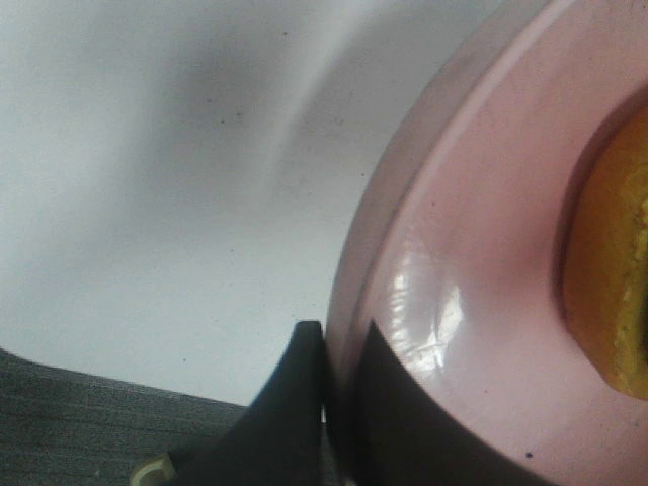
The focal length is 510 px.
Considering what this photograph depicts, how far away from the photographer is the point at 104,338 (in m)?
0.191

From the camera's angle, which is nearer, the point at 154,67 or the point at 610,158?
the point at 610,158

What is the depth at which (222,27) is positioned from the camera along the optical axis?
0.170 m

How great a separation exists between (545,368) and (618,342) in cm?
2.0

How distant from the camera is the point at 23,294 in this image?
172 millimetres

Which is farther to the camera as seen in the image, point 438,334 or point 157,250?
point 157,250

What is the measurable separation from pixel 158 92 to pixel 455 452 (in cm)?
14.4

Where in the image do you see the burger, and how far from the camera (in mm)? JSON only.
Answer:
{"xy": [618, 274], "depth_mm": 122}

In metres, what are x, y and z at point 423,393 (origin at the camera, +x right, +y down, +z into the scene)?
(0.016, 0.028, 0.084)

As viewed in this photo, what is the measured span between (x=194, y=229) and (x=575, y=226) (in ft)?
0.424

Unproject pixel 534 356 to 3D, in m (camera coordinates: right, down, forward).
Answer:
(0.055, 0.035, 0.135)

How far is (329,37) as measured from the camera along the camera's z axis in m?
0.190

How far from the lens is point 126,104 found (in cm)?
16.5

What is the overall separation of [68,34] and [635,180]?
15.9cm

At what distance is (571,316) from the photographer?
13.6 cm

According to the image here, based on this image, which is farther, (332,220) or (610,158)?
(332,220)

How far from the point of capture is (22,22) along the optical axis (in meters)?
0.145

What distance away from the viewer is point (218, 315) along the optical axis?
21.2 cm

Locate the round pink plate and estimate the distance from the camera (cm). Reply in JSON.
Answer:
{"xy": [485, 222], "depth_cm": 11.9}
